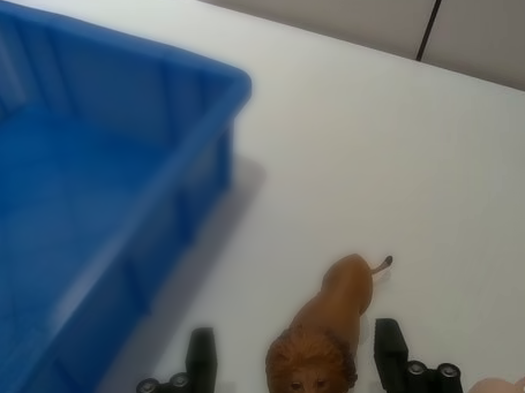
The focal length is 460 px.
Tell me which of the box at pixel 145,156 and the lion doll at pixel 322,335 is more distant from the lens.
The box
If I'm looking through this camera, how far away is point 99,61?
Approximately 10.8 in
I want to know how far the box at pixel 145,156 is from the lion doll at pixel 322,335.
Approximately 7.3 in
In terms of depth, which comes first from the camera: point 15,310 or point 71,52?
Point 15,310
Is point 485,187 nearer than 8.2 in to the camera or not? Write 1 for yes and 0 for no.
0
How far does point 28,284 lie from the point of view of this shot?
Approximately 9.2 in
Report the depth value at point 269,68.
Approximately 15.1 in
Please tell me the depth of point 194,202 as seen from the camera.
Approximately 9.4 in
